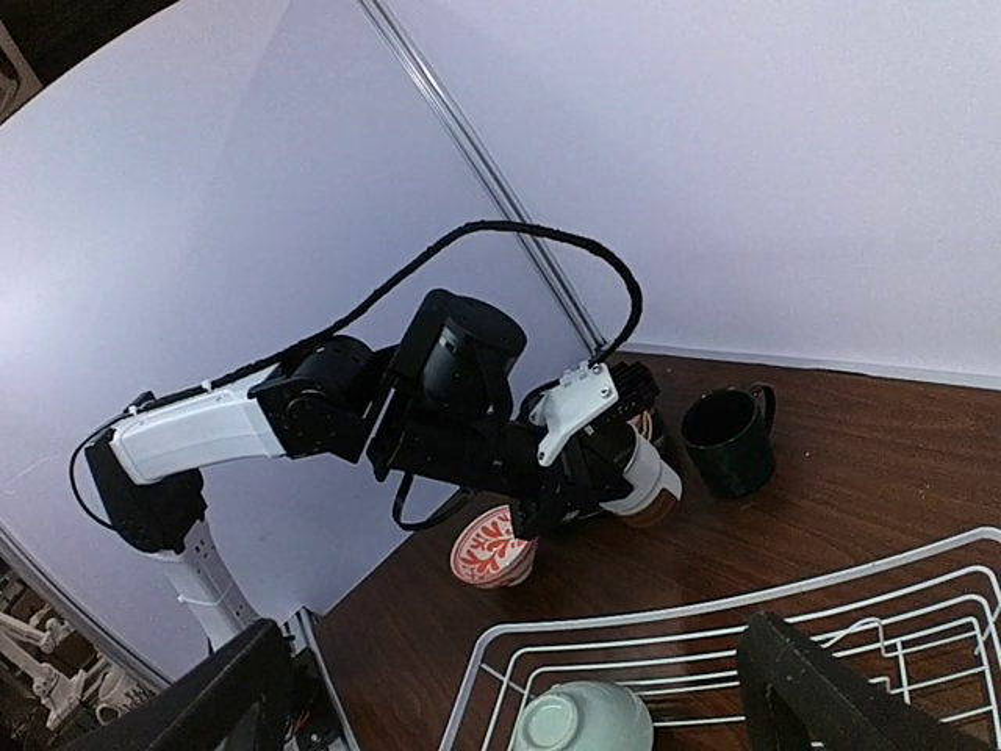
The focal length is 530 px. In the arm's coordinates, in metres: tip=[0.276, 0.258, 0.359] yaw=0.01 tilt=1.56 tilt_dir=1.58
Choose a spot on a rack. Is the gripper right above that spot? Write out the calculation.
Rack: at (909, 617)
Going straight down, the gripper lands: below the picture
Offset right in the picture ≈ 0.154 m
Offset up in the picture ≈ 0.135 m
Picture right, in the arm's axes = (cos(yaw), sin(yaw)) = (cos(0.01), sin(0.01)) = (1.000, 0.010)
Picture up, in the arm's axes = (-sin(yaw), cos(yaw)) = (-0.010, 1.000)
Move = offset right × picture right + offset up × picture up = 0.154 × (1.000, 0.010) + 0.135 × (-0.010, 1.000) = (0.153, 0.137) m
New position = tip + move = (0.276, 0.258) + (0.153, 0.137) = (0.429, 0.395) m
Distance to move = √(0.153² + 0.137²) = 0.205 m
Lined up (within 0.02 m)? 0.205 ≥ 0.02, so no
